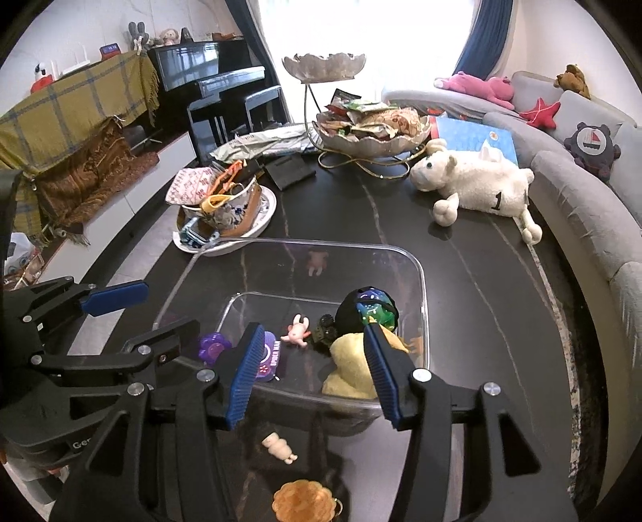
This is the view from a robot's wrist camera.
The distance from the camera to the point at x=159, y=125 is 1284 millimeters.
Measured from the camera, the point at x=301, y=410 is 218 millimeters away.
The vector from the table at x=482, y=281 to the point at x=301, y=410 has a length of 293 millimeters.
In this image, the depth of the table at x=482, y=281 is roughly 295 millimeters.
Measured from the camera, the point at x=217, y=330 is 291 millimeters away.
The depth of the point at x=425, y=231 is 379 millimeters.
Between the point at x=197, y=64 and the point at x=264, y=212, the object deeper in the scene is the point at x=197, y=64.
The point at x=491, y=248 appears at a camera distance of 334 millimeters.
